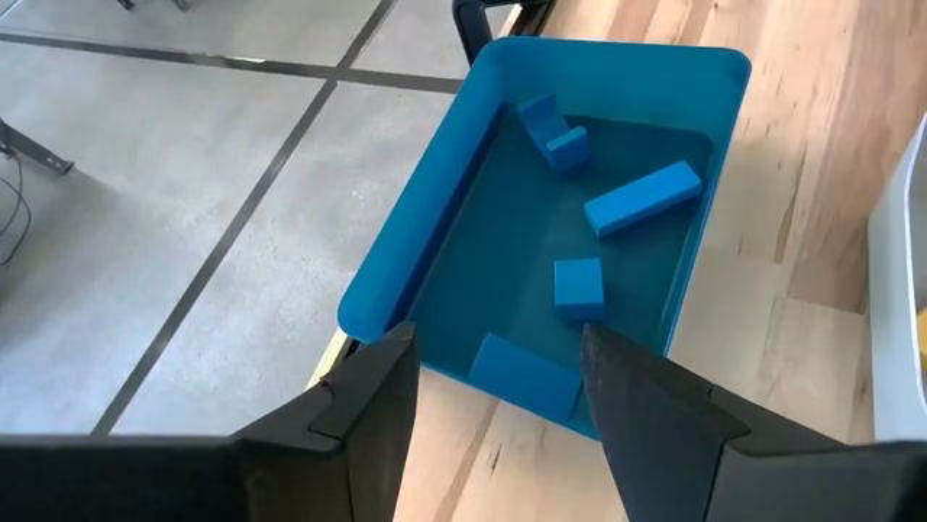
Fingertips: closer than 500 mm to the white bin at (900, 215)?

Yes

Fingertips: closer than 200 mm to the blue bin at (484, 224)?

No

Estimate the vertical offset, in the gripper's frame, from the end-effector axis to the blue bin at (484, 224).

Down: 39 mm

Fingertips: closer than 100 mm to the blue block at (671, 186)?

No

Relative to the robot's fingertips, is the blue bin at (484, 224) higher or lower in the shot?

Higher

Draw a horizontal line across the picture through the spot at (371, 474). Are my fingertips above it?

Yes

